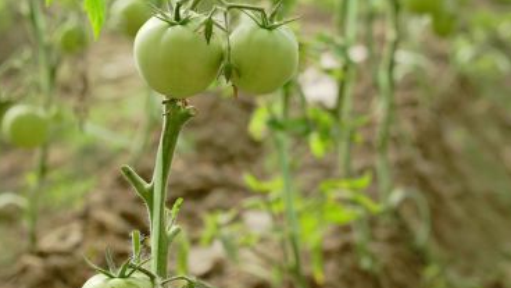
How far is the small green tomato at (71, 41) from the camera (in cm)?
235.0
